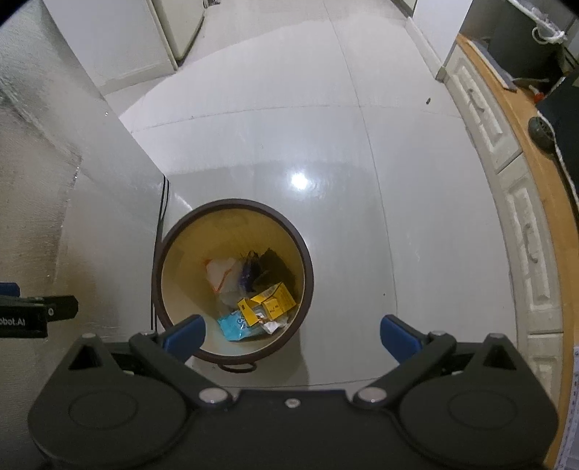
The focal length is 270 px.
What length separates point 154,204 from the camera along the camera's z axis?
2.146 ft

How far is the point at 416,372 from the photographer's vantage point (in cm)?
6.2

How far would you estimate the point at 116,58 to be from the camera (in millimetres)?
749

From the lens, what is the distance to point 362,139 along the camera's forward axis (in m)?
0.768

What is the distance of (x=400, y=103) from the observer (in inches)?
32.21

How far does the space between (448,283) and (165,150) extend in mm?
933

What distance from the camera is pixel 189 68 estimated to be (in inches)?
35.96

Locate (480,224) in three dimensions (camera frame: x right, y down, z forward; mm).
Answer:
(580, -41, 677)

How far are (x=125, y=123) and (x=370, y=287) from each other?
3.333 feet

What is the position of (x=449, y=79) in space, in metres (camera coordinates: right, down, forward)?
(0.619, -0.627, 0.802)

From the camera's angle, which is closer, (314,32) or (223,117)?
(223,117)

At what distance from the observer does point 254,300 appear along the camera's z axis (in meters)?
0.523

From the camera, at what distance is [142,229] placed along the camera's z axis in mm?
585

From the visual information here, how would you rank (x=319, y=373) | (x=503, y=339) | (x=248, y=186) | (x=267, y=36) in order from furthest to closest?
(x=267, y=36) → (x=248, y=186) → (x=319, y=373) → (x=503, y=339)

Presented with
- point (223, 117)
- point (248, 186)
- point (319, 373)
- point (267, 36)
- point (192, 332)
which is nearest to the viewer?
point (192, 332)

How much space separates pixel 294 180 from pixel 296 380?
1.691 feet

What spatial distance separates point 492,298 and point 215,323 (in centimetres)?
75.1

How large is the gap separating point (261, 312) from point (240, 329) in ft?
0.192

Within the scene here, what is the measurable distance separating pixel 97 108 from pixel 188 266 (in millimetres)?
365

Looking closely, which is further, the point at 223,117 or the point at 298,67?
the point at 298,67

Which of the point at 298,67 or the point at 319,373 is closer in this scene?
the point at 319,373

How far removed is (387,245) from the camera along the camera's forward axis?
0.667 metres

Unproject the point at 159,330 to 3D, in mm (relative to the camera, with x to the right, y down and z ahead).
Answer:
(-337, 240, 612)
